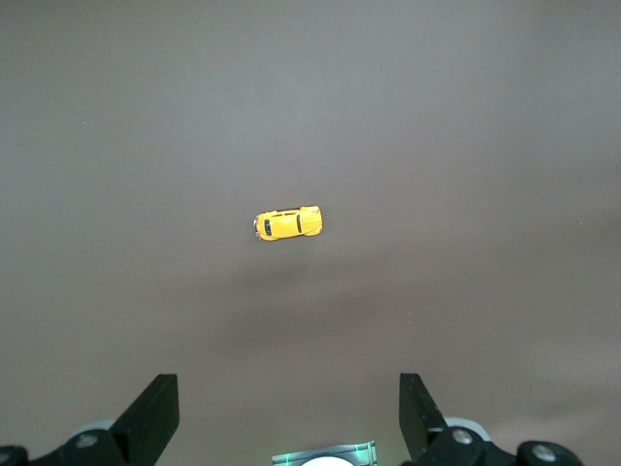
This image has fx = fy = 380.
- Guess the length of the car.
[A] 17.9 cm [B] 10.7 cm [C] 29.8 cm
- [B] 10.7 cm
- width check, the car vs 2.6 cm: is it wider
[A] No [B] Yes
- [B] Yes
